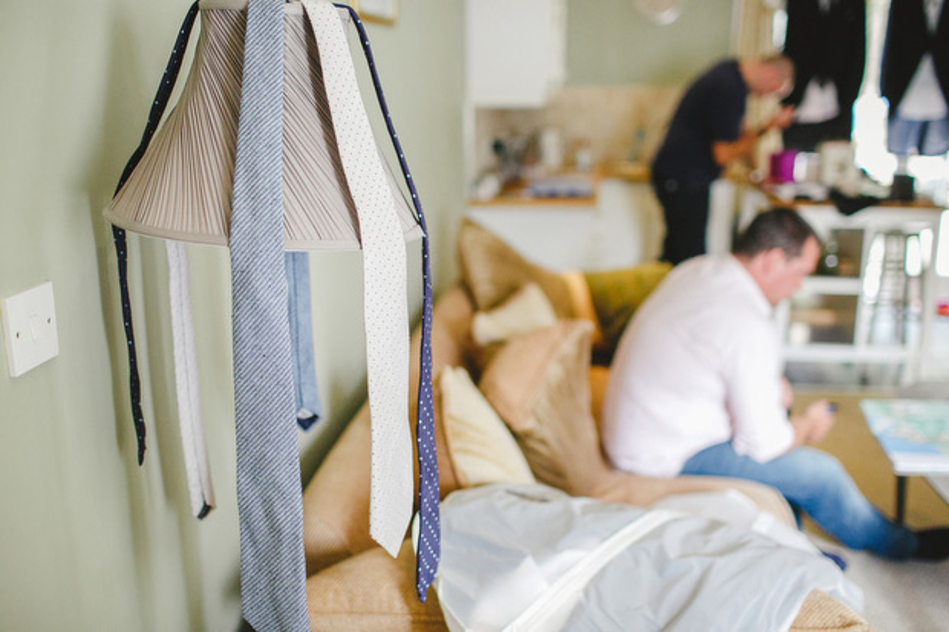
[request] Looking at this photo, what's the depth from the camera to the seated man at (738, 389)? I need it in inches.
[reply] About 125.6 inches from the camera.
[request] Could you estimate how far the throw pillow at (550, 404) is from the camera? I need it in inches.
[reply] Approximately 115.5 inches.
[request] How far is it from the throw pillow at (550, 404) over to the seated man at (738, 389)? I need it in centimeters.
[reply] About 57.7 centimeters apart.
